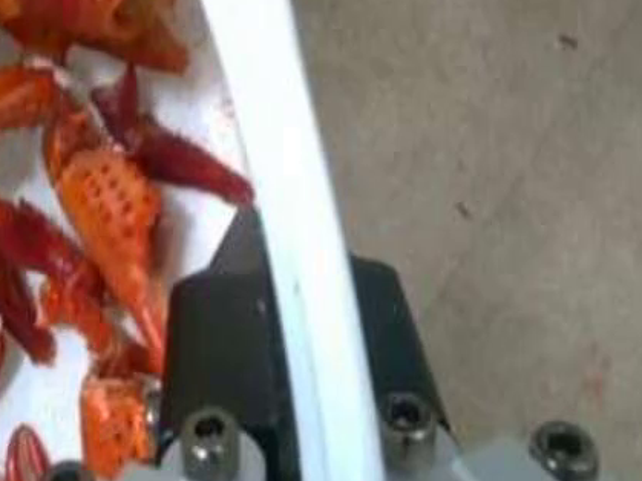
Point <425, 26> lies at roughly 75 centimeters from the camera.
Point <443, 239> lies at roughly 77 centimeters from the camera.
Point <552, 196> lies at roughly 76 centimeters from the camera.
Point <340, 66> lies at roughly 77 centimeters from the camera.
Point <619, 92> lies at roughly 74 centimeters from the camera.
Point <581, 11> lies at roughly 74 centimeters from the camera.
